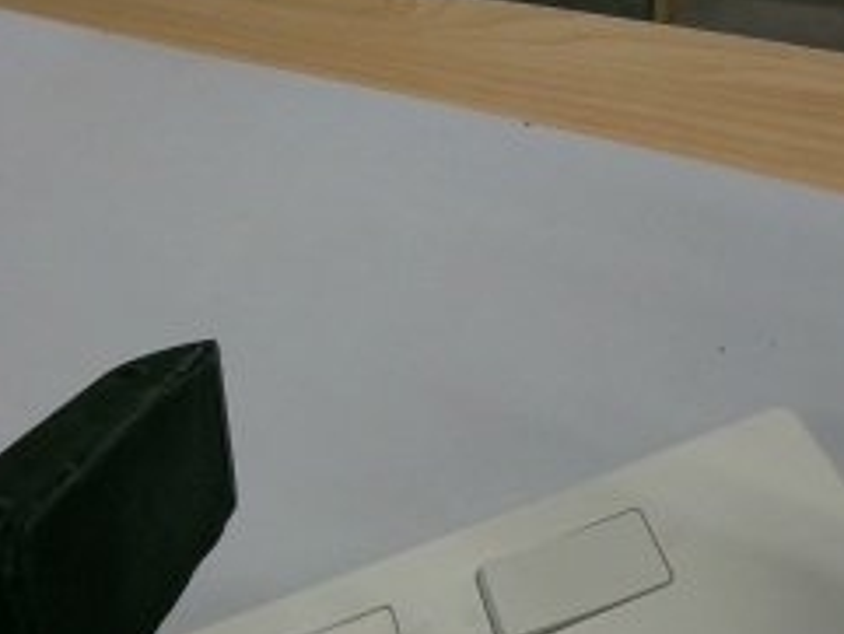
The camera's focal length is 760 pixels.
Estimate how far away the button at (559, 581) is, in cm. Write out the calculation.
Real size: about 2.9 cm
Endpoints: (489, 610), (654, 543)
Size in pixels = sqrt((654 - 489)^2 + (610 - 543)^2) = 178 px
Distance = focal length * real size / size in pixels = 760 * 2.9 / 178 = 12.4 cm
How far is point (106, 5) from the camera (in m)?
0.381
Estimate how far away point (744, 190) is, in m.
0.207
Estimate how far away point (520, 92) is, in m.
0.286
